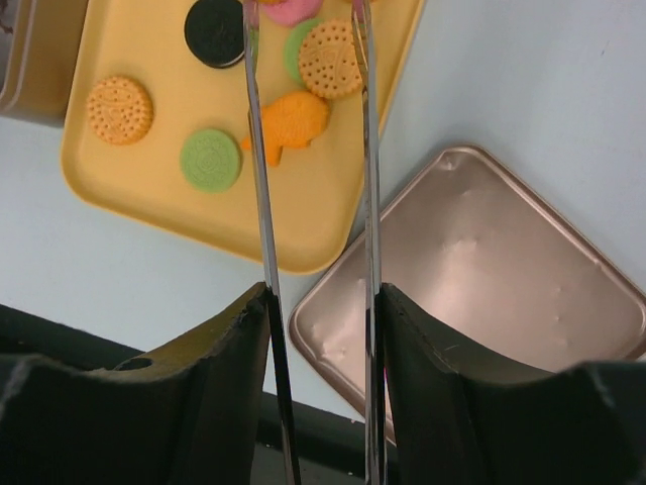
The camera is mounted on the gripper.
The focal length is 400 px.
Let's figure out how wide the orange fish-shaped cookie @ (297,116) is. In millimetres, please. Digits only. -> 47
How far off is the orange fish-shaped cookie @ (297,116) from whoever took this picture, in millimetres? Digits only. -> 252
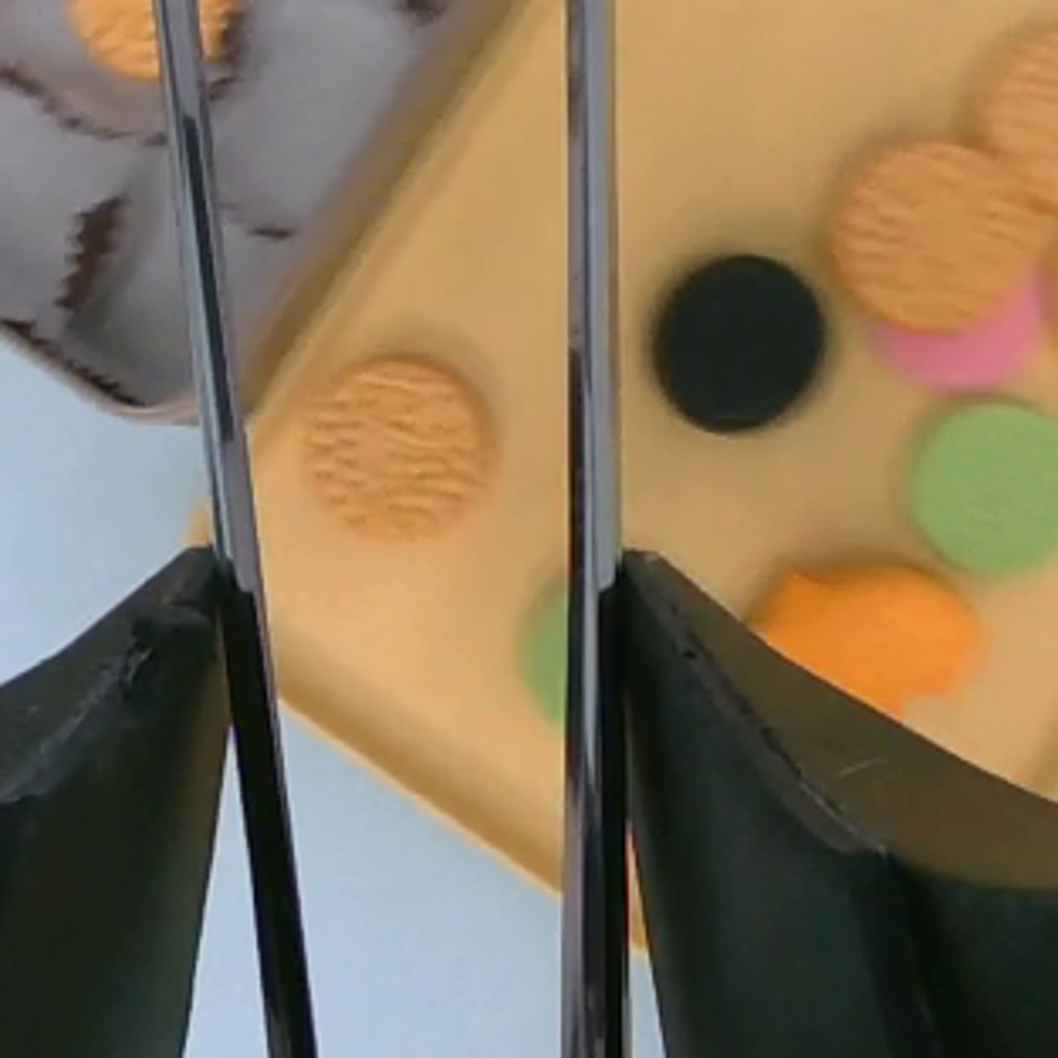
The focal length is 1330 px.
Let's figure out how wide the round orange cookie @ (938,231) is. In millimetres, please. Digits only. -> 48
How far off is the round orange cookie @ (938,231) from whoever took this picture, in millimetres? Digits only. -> 320
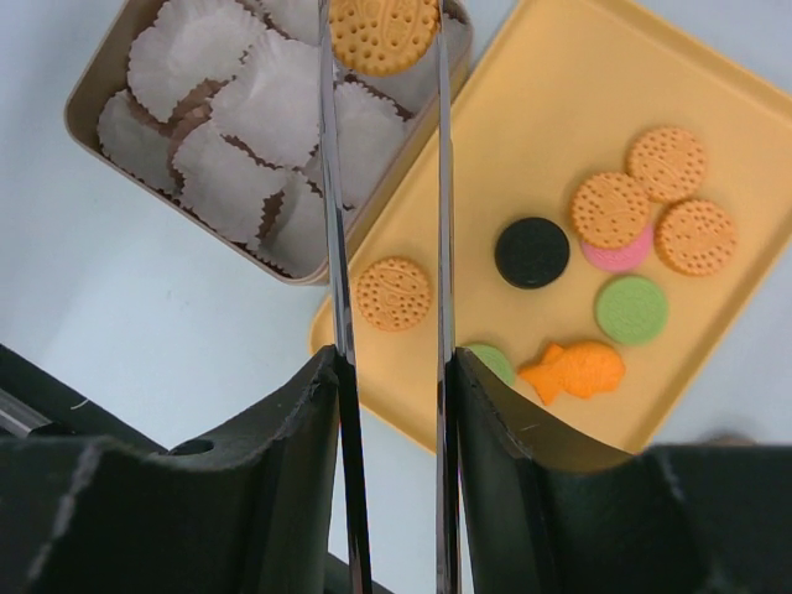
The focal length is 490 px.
Let's figure out how wide the tan cookie @ (609,204) is. In millimetres, please. Digits only. -> 46
How far off is the orange fish-shaped cookie @ (582,370) from whoever took this picture, in millimetres? Digits only. -> 297
